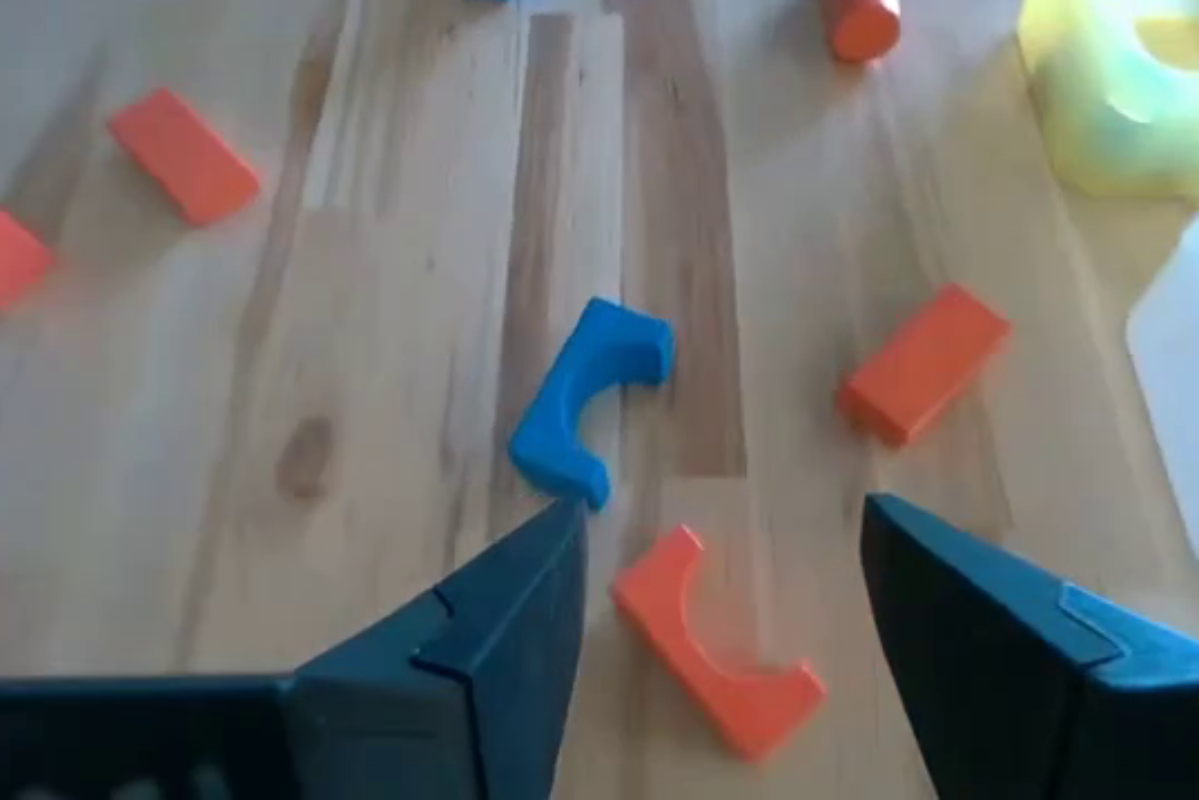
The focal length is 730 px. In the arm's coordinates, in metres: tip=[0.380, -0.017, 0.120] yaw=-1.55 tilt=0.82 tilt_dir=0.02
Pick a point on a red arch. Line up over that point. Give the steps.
Red arch: at (683, 651)
Spot straight below the gripper: (698, 631)
Error right in the picture ≈ -0.004 m
Error up in the picture ≈ -0.006 m
Picture right, in the arm's axes = (cos(yaw), sin(yaw)) = (cos(-1.55), sin(-1.55)) = (0.021, -1.000)
Picture up, in the arm's axes = (-sin(yaw), cos(yaw)) = (1.000, 0.021)
Move = error right · picture right + error up · picture up = -0.004 · (0.021, -1.000) + (-0.006) · (1.000, 0.021) = (-0.006, 0.004) m
Goal = tip + move = (0.380, -0.017) + (-0.006, 0.004) = (0.374, -0.013) m
Length of the move = √((-0.006)² + 0.004²) = 0.007 m
Already lined up (within 0.02 m)? 0.007 < 0.02, so yes
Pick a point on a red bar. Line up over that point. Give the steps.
Red bar: at (923, 362)
Spot straight below the gripper: (698, 631)
Error right in the picture ≈ 0.081 m
Error up in the picture ≈ 0.093 m
Picture right, in the arm's axes = (cos(yaw), sin(yaw)) = (cos(-1.55), sin(-1.55)) = (0.021, -1.000)
Picture up, in the arm's axes = (-sin(yaw), cos(yaw)) = (1.000, 0.021)
Move = error right · picture right + error up · picture up = 0.081 · (0.021, -1.000) + 0.093 · (1.000, 0.021) = (0.095, -0.079) m
Goal = tip + move = (0.380, -0.017) + (0.095, -0.079) = (0.475, -0.096) m
Length of the move = √(0.095² + (-0.079)²) = 0.124 m
Already lined up (within 0.02 m)? 0.124 ≥ 0.02, so no
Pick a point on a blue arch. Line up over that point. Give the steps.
Blue arch: at (560, 404)
Spot straight below the gripper: (698, 631)
Error right in the picture ≈ -0.043 m
Error up in the picture ≈ 0.069 m
Picture right, in the arm's axes = (cos(yaw), sin(yaw)) = (cos(-1.55), sin(-1.55)) = (0.021, -1.000)
Picture up, in the arm's axes = (-sin(yaw), cos(yaw)) = (1.000, 0.021)
Move = error right · picture right + error up · picture up = -0.043 · (0.021, -1.000) + 0.069 · (1.000, 0.021) = (0.068, 0.044) m
Goal = tip + move = (0.380, -0.017) + (0.068, 0.044) = (0.448, 0.027) m
Length of the move = √(0.068² + 0.044²) = 0.081 m
Already lined up (within 0.02 m)? 0.081 ≥ 0.02, so no
